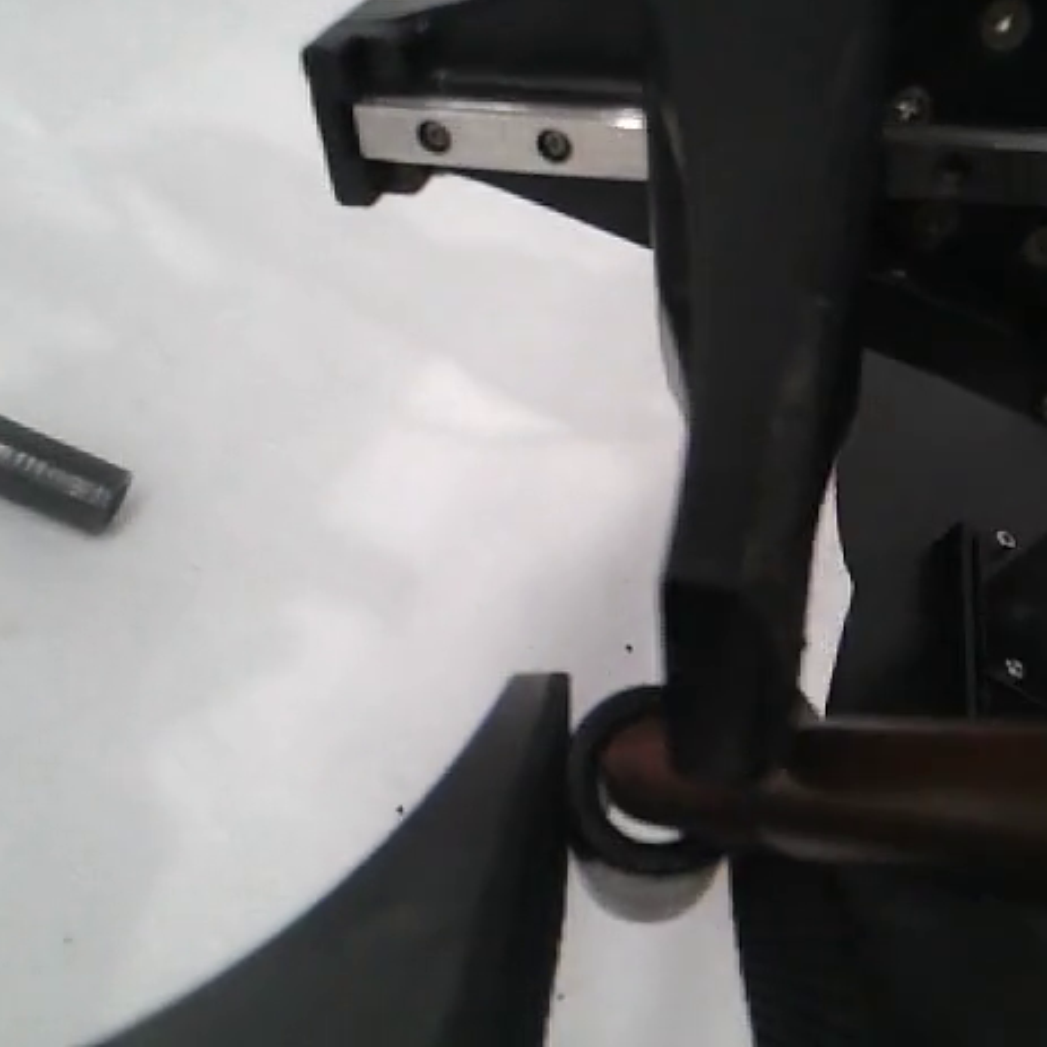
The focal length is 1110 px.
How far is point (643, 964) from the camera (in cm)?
26.1
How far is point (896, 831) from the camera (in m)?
0.076
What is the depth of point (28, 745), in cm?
22.6
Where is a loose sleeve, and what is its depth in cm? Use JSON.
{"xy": [44, 471], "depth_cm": 25.4}
